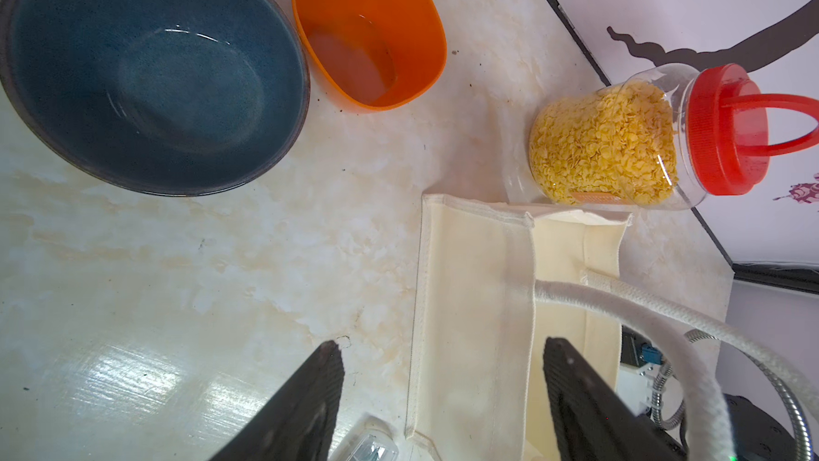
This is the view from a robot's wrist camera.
If the gripper were to line up with the jar, would it shift left or right?
Right.
if the hand moves 100 millimetres straight ahead, does it still fall short of the jar
Yep.
